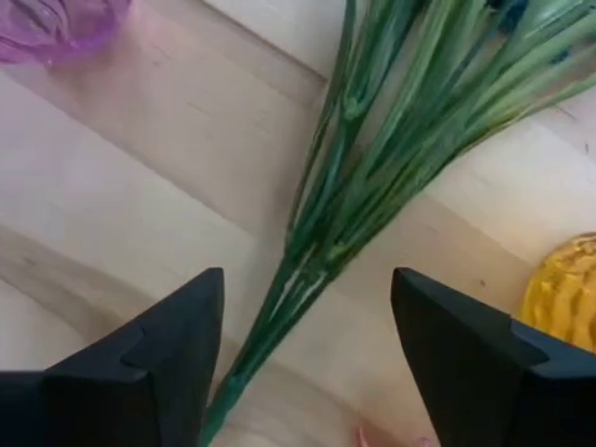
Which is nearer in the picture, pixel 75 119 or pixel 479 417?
pixel 479 417

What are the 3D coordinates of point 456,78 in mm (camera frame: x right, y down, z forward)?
(50, -46, 129)

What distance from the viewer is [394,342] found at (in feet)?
0.45

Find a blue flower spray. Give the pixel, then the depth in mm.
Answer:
(356, 211), 131 mm

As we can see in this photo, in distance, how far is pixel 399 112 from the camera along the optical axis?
12.8cm

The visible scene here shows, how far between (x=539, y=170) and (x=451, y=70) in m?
0.05

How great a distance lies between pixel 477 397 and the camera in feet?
0.24

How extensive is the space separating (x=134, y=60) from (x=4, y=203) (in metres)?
0.06

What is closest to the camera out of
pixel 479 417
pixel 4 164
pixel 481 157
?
pixel 479 417

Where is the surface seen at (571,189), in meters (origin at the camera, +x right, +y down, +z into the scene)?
(0.097, -0.012, 0.146)

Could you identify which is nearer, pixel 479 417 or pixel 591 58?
pixel 479 417

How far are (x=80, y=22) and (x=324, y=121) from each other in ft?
0.25

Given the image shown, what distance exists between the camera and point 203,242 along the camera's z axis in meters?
0.13

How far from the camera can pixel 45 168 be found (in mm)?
123

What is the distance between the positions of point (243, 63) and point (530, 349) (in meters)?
0.11

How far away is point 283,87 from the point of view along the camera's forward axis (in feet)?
0.44

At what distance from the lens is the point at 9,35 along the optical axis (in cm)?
8.5

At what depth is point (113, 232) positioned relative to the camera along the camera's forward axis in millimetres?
125
